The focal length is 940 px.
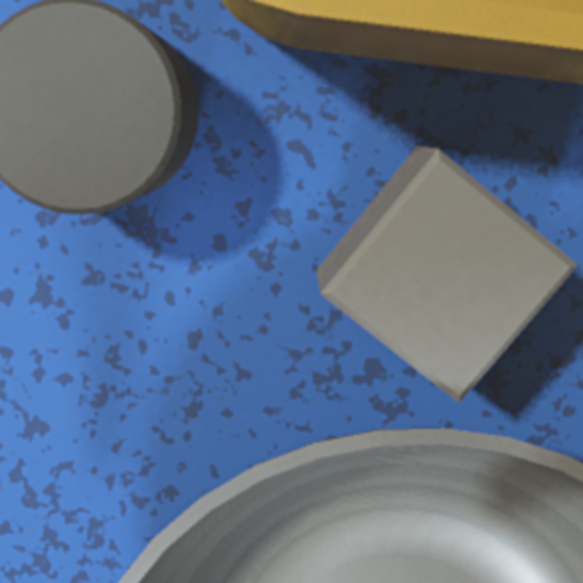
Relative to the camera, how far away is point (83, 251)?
206mm

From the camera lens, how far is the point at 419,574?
21.4cm

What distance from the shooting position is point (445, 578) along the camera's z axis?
8.42 inches

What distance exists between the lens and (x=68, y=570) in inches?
8.60

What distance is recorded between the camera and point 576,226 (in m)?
0.205

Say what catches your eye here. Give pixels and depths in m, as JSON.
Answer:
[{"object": "block", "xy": [441, 271], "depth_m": 0.172}, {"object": "cylinder", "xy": [82, 105], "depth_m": 0.168}]
